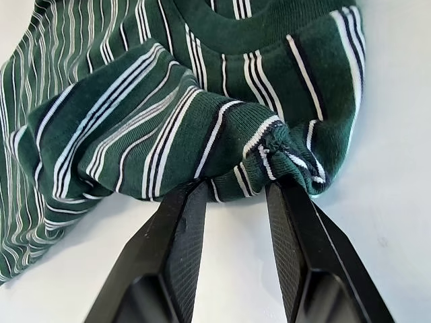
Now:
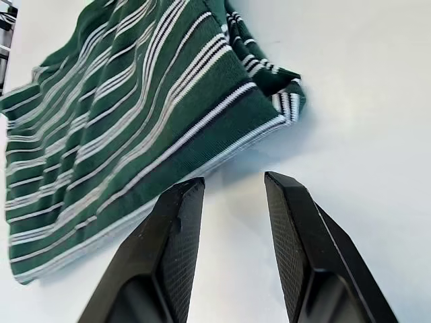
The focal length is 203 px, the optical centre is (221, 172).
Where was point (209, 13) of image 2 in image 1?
moved
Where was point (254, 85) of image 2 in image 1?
moved
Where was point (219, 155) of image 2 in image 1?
moved
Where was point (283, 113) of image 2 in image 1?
moved
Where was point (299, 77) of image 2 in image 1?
moved
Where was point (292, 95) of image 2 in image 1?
moved
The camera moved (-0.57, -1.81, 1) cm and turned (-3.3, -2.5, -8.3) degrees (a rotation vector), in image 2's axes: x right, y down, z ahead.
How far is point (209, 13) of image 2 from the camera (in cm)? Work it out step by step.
In image 1: it moved, so can't triangulate
Depth ≈ 10.8 cm
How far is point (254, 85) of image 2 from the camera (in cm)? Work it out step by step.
In image 1: it moved, so can't triangulate
Depth ≈ 9.8 cm
